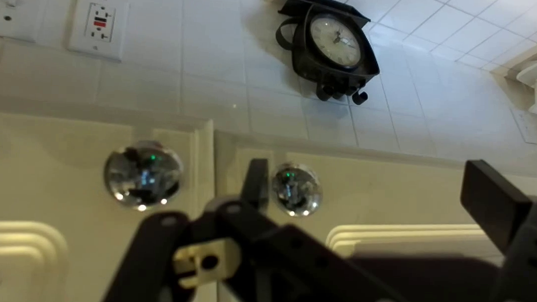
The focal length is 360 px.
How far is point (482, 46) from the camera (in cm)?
98.8
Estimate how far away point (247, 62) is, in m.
0.639
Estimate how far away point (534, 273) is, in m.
0.080
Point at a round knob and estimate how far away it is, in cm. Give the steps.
Pixel: (298, 189)
Opposite edges: (287, 163), (306, 215)
Apparent size = √((306 - 287)² + (215 - 163)²) = 55 px
Physical size ≈ 3.1 cm
Depth = focal length × physical size / apparent size = 360 × 3.1 / 55 = 20.3 cm
